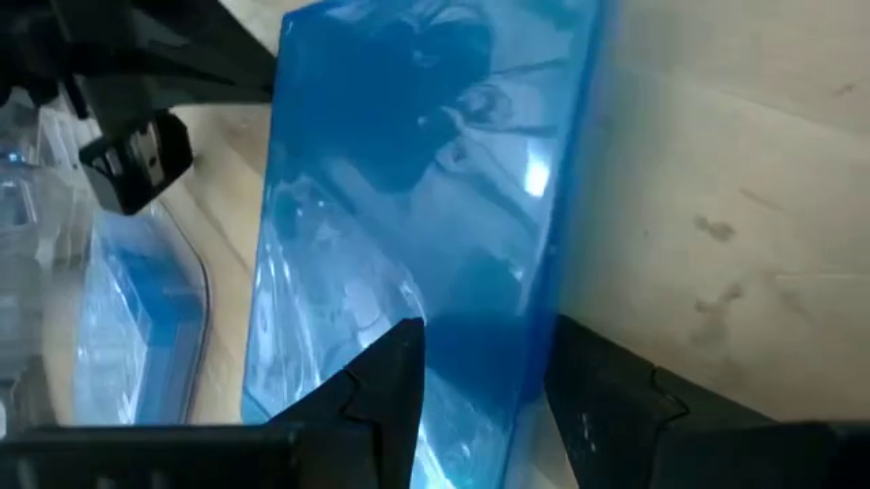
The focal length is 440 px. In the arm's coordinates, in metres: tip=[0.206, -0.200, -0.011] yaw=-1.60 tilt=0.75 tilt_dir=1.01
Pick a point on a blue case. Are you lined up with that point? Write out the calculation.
Blue case: at (430, 109)
Where the gripper would land if lowered vertically: (479, 326)
Error right in the image: about -0.012 m
Error up in the image: about 0.055 m
Image right, in the arm's axes = (cos(yaw), sin(yaw)) = (cos(-1.60), sin(-1.60)) = (-0.029, -1.000)
Image up, in the arm's axes = (-sin(yaw), cos(yaw)) = (1.000, -0.029)
Move = error right * image right + error up * image up = -0.012 * (-0.029, -1.000) + 0.055 * (1.000, -0.029) = (0.055, 0.010) m
Target = tip + move = (0.206, -0.200) + (0.055, 0.010) = (0.261, -0.190) m
Distance to move = sqrt(0.055^2 + 0.010^2) = 0.056 m
Lined up (within 0.02 m)? 0.056 >= 0.02, so no
